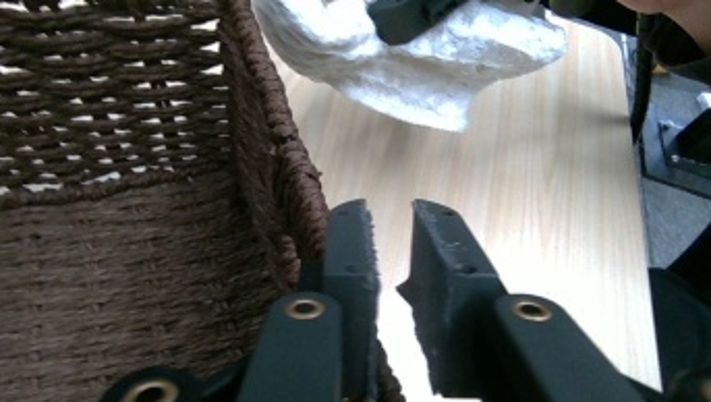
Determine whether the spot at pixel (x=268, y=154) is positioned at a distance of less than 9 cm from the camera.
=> No.
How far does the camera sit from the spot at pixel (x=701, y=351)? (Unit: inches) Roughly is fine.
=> 13 in.
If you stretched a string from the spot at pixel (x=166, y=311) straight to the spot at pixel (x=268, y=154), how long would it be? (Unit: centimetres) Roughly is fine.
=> 11 cm.
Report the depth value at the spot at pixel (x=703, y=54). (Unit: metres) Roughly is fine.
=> 0.25 m.
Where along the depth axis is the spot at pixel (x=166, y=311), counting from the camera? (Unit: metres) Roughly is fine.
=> 0.21 m.
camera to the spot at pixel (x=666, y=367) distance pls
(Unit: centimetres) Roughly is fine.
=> 33 cm.
